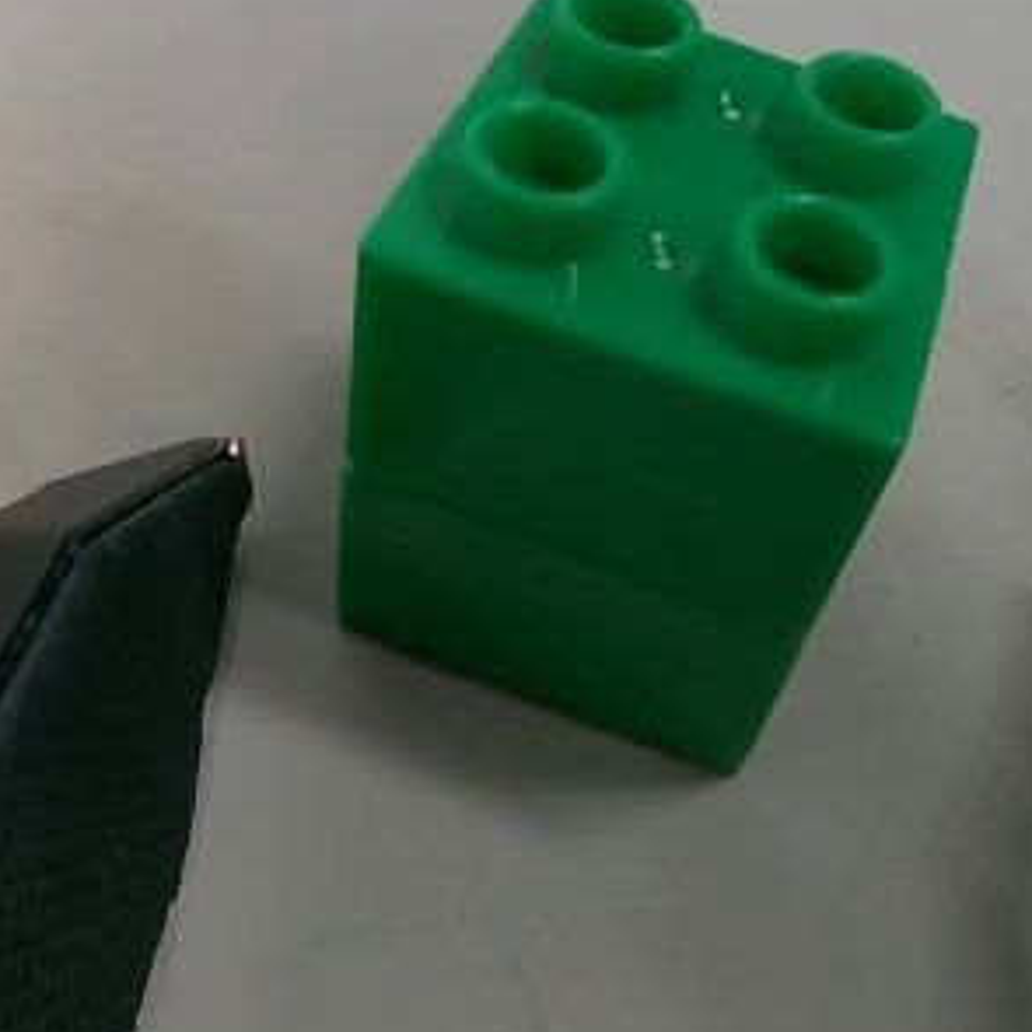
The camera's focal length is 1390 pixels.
### Give an estimate of the overall length of the green cube at (659, 358). A rough figure will do.
5 cm

### Could you tell me the width of the green cube at (659, 358)? A rough figure will do.
3 cm

### Range to the green cube at (659, 358)? A rough figure will do.
8 cm

